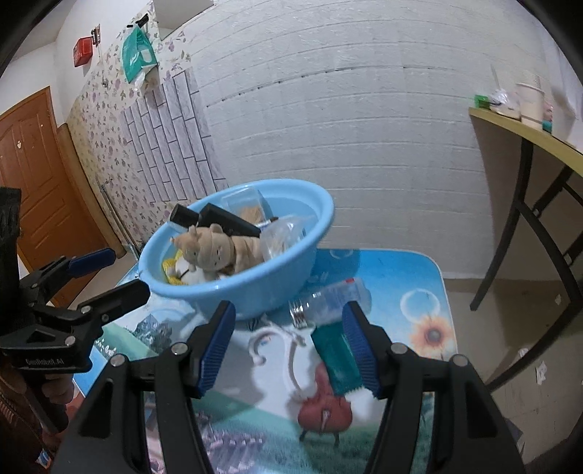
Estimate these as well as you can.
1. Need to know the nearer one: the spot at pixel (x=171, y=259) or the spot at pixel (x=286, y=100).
The spot at pixel (x=171, y=259)
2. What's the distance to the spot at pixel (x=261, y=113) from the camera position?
Approximately 64.0 cm
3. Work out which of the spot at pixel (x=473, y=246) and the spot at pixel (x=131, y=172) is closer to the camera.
The spot at pixel (x=473, y=246)
